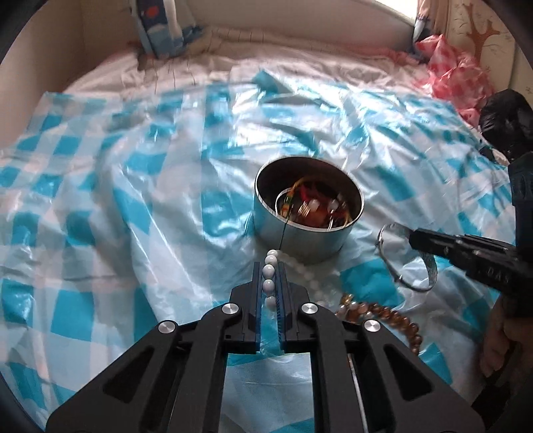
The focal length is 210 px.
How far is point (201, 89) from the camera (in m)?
0.423
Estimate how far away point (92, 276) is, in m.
0.150
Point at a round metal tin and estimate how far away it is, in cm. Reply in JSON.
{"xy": [307, 229], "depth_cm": 14.6}
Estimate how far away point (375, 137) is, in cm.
30.3
